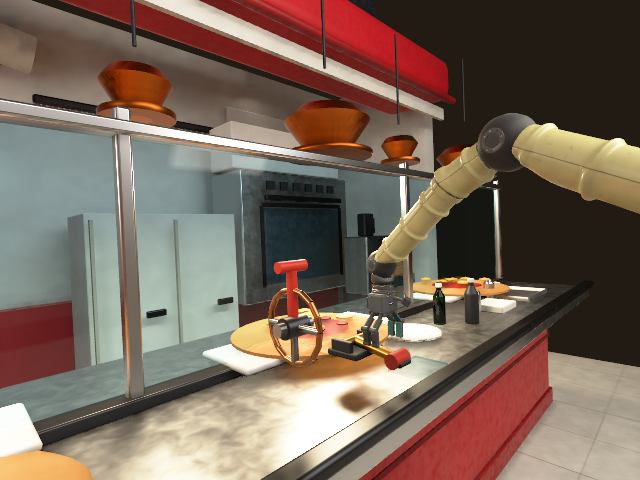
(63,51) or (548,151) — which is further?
(63,51)

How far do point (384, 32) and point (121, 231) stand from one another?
2.937 meters

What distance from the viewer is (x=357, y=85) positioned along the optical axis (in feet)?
9.960

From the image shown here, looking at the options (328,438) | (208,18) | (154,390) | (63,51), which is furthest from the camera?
(63,51)

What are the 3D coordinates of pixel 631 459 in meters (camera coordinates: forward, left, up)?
(2.175, -1.831, -1.290)

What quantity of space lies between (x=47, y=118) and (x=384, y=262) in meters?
0.921

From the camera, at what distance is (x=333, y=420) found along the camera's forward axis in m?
0.941

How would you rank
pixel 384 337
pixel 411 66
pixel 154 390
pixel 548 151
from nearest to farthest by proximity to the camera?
pixel 548 151
pixel 154 390
pixel 384 337
pixel 411 66

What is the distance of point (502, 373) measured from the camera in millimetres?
2181

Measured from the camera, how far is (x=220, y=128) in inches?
135.71

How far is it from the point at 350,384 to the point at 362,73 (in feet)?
8.774

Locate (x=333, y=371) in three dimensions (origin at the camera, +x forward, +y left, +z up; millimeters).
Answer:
(1271, -46, -451)

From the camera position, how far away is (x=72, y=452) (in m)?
0.845

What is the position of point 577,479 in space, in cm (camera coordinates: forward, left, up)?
(202.5, -140.9, -131.1)

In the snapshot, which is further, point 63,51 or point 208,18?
point 63,51

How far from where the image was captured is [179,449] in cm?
84.0

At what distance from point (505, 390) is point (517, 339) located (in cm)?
95.2

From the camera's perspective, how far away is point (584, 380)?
10.769ft

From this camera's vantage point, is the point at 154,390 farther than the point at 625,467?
No

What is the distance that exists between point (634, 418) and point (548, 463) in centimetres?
99.8

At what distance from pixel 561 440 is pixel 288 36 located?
10.666 ft

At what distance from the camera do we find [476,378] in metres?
1.269

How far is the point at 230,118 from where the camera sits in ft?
12.877
